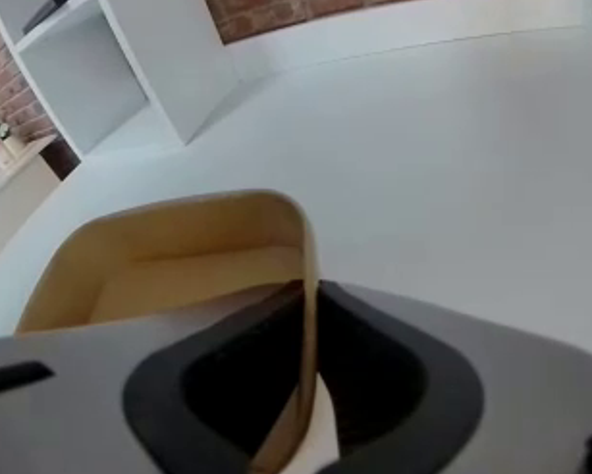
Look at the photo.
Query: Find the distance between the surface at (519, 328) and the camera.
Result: Around 15.4 centimeters.
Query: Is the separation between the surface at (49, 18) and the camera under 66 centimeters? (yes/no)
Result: Yes.
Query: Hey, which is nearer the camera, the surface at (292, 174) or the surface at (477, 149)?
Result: The surface at (477, 149).
